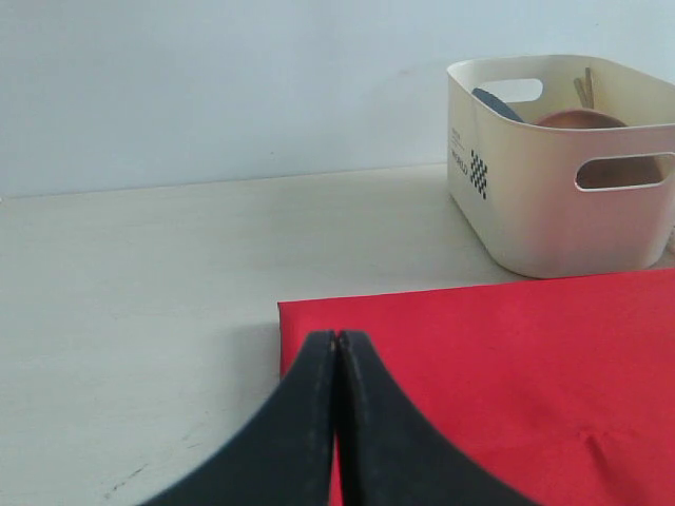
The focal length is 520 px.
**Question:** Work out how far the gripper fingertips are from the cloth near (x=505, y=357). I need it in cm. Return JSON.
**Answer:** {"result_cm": 28.0}

